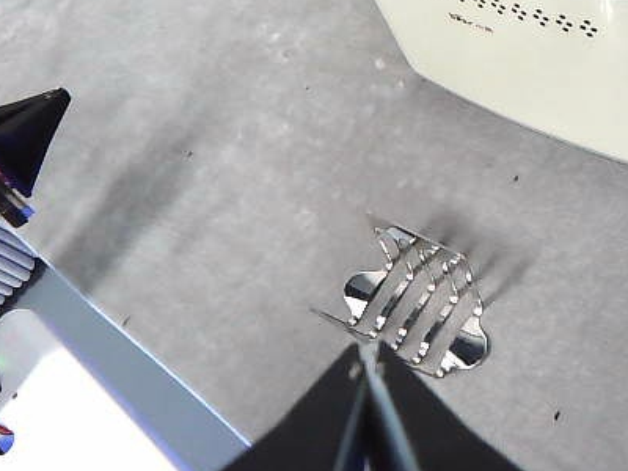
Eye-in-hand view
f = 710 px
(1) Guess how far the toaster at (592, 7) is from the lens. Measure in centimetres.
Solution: About 31.8cm.
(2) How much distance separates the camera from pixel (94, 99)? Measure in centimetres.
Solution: About 72.9cm.
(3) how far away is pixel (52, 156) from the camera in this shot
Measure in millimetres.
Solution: About 719mm.
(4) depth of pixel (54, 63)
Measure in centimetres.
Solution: About 78.4cm.
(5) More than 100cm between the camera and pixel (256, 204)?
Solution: No.
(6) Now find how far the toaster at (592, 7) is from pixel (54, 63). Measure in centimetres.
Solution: About 62.3cm.
